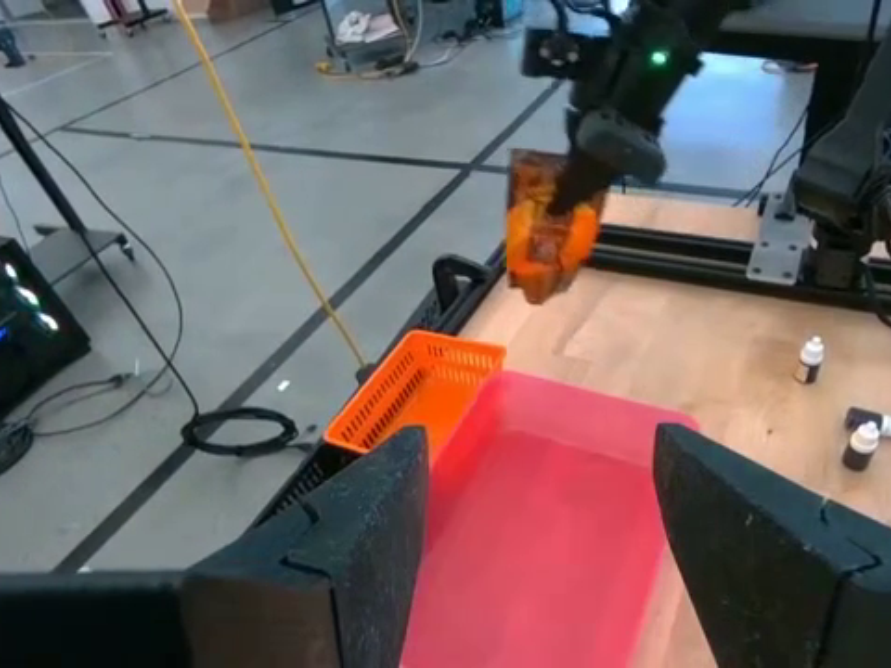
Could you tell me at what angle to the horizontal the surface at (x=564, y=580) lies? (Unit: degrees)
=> 2
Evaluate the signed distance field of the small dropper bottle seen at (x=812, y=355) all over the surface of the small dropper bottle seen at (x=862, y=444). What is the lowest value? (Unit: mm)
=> 83
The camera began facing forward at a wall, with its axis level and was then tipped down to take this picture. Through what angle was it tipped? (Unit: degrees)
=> 41
